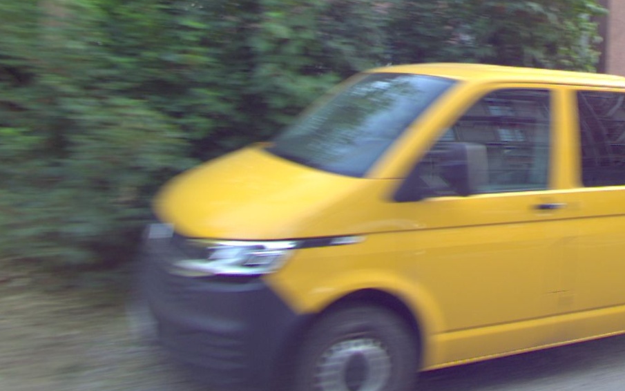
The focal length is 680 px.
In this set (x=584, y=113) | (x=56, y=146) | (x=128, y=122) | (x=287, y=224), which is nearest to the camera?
(x=287, y=224)

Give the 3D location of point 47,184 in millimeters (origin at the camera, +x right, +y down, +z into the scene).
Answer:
(-1852, -91, 5350)

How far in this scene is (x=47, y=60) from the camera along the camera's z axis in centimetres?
555

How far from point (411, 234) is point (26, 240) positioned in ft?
7.72

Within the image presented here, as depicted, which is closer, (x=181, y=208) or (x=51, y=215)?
(x=181, y=208)

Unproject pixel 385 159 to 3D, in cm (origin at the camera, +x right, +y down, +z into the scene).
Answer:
(38, -17, 348)

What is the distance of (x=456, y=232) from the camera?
11.8ft

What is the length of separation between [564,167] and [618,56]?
4652mm

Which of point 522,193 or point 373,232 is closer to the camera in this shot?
point 373,232

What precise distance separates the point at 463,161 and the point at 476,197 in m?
0.40

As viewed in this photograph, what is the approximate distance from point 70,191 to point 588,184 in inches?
127

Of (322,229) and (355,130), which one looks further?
(355,130)

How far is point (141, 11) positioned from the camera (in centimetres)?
620

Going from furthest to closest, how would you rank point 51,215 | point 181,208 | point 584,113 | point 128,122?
point 128,122 > point 51,215 > point 584,113 > point 181,208

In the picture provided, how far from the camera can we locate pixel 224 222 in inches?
135

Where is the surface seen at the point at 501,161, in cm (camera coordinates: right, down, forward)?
(118, -20, 415)

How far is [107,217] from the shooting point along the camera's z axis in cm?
509

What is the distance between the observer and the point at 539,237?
12.5 ft

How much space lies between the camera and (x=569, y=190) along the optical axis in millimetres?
3904

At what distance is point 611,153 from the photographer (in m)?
4.10

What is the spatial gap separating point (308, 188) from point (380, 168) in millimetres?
377

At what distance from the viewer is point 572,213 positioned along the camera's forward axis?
391 centimetres

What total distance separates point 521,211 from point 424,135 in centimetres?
75
